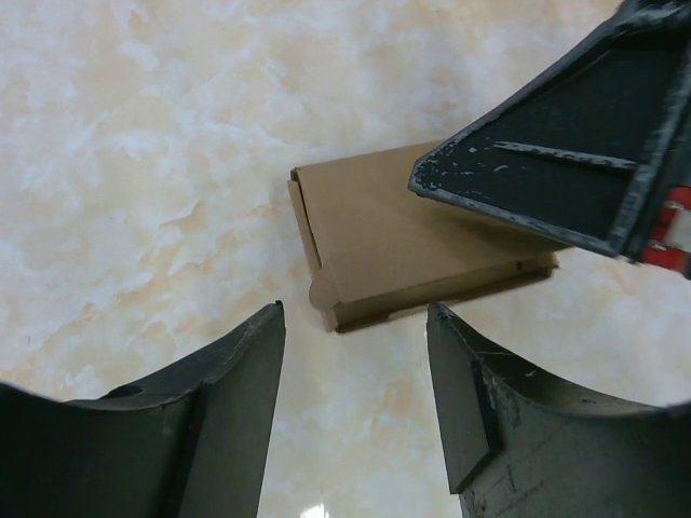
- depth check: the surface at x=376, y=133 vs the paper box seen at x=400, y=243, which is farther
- The surface at x=376, y=133.
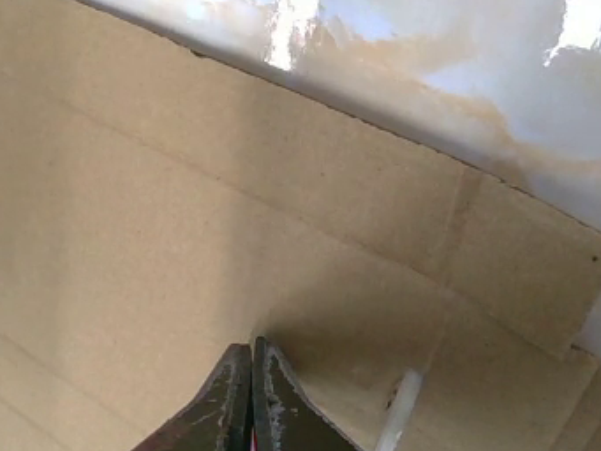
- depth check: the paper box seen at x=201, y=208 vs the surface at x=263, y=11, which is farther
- The paper box seen at x=201, y=208.
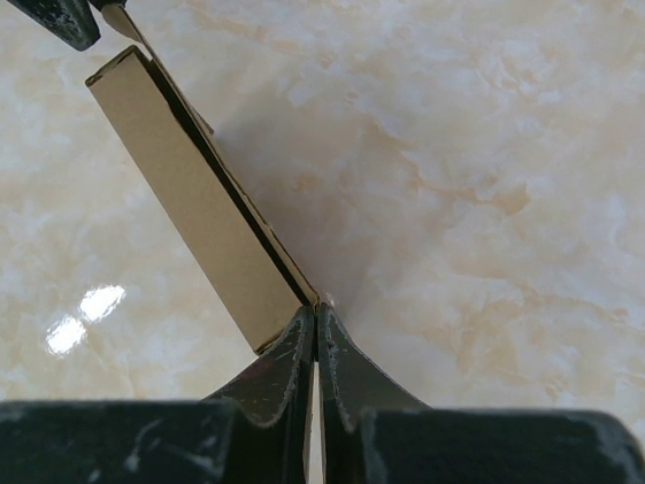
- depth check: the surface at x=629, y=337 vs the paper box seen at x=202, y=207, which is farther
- The surface at x=629, y=337.
